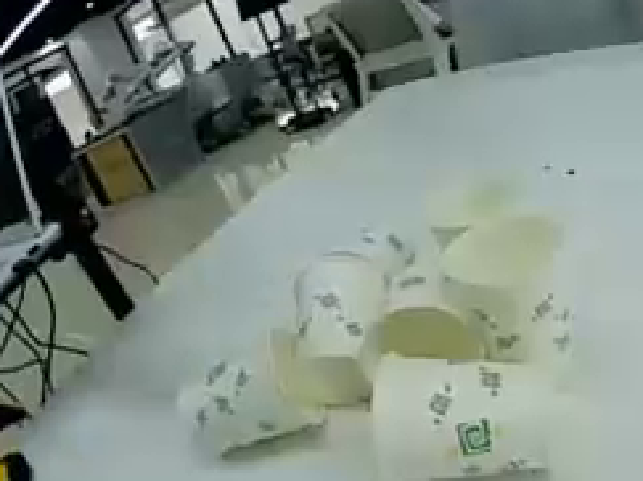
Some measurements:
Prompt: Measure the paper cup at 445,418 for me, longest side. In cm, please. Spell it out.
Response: nine centimetres

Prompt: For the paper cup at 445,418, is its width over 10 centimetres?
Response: no

